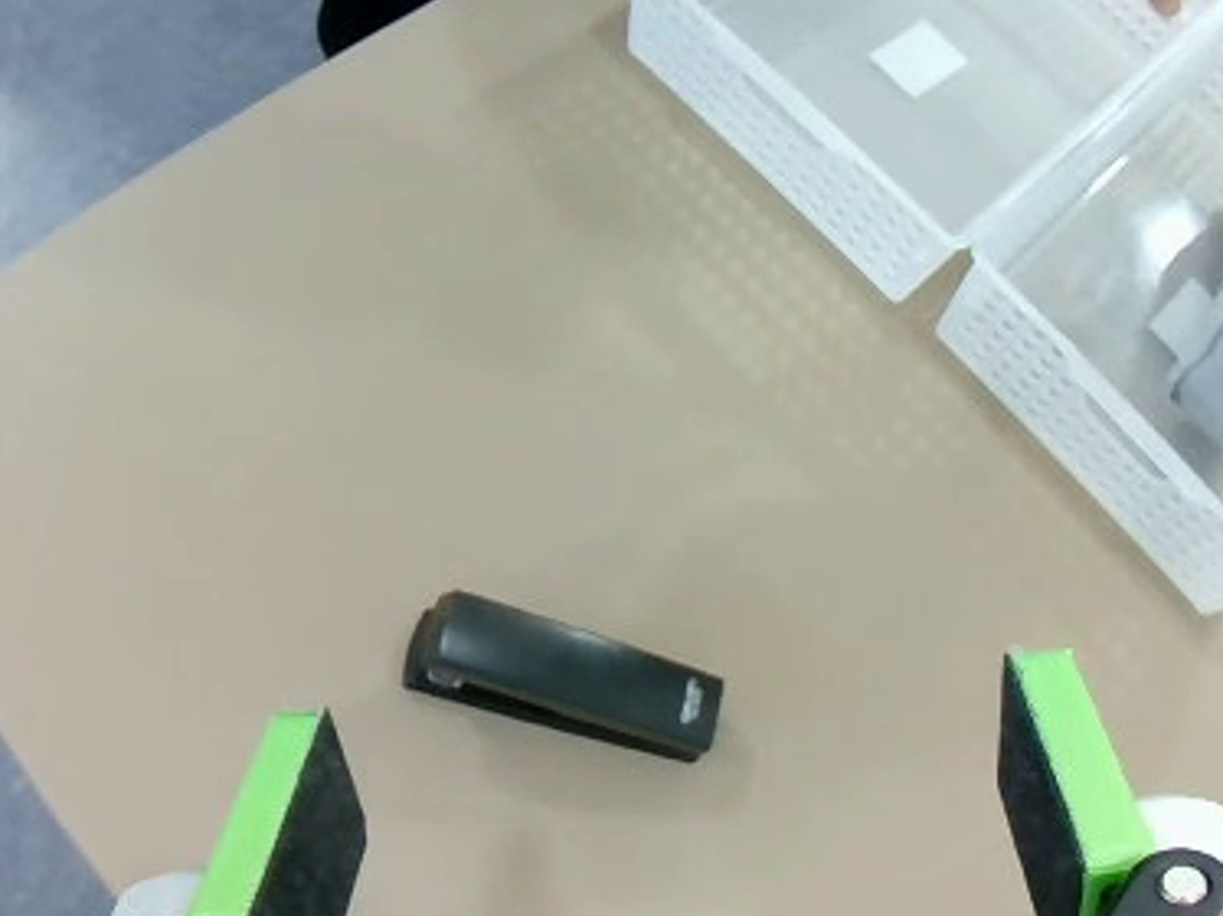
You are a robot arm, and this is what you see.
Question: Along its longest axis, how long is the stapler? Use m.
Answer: 0.116 m

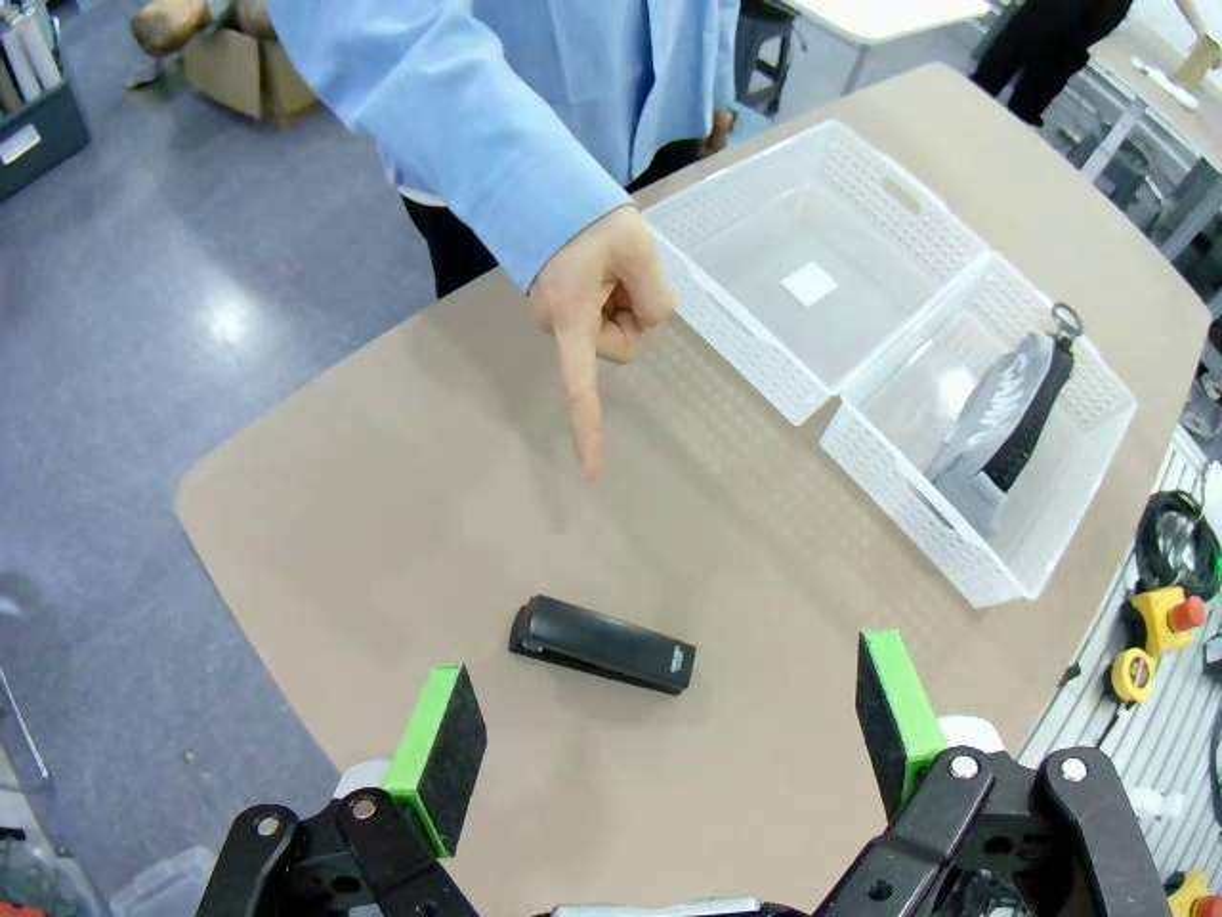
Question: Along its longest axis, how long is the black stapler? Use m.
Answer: 0.117 m

